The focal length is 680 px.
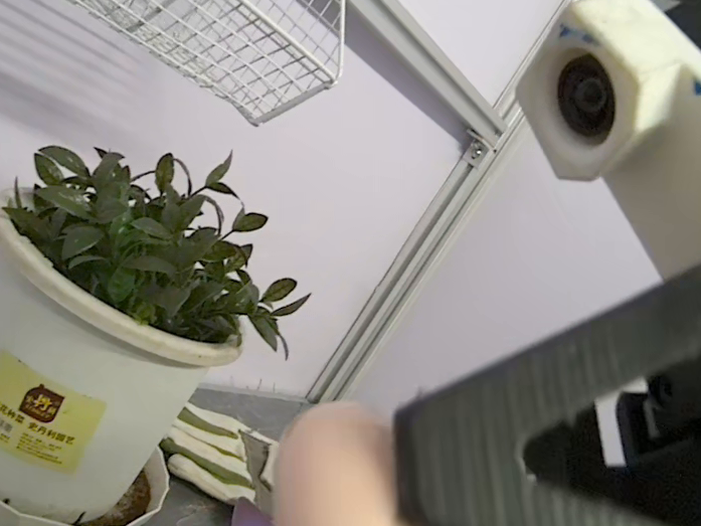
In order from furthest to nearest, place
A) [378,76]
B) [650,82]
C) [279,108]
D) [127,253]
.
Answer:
[378,76] → [279,108] → [127,253] → [650,82]

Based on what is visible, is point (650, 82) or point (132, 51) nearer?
point (650, 82)

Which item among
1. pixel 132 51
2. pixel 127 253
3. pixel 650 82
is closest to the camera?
pixel 650 82

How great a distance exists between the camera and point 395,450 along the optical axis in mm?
83

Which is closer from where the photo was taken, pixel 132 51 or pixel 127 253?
pixel 127 253

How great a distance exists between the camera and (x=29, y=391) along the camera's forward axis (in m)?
0.37

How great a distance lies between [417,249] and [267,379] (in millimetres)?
244

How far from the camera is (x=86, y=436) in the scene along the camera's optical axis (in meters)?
0.38

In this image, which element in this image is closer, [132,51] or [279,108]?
[279,108]

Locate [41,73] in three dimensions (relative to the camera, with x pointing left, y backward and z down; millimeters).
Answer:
(214, -479, -121)

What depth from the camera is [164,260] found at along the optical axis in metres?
0.37

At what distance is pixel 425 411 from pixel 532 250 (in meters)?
0.76

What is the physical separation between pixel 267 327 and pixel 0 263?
149 mm

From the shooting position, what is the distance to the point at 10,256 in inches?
13.74

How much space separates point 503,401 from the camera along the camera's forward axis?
0.08m

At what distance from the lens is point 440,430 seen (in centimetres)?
8.3

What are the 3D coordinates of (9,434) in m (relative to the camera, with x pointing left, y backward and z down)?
(0.188, -0.371, 0.090)

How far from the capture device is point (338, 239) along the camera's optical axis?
78.2 centimetres

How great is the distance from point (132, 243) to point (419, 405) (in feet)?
1.01

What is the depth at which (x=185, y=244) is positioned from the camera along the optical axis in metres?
0.39

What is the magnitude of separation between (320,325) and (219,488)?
333mm

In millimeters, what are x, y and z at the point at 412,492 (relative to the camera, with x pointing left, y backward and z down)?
(-8, -80, 26)

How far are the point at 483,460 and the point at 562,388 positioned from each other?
0.045ft
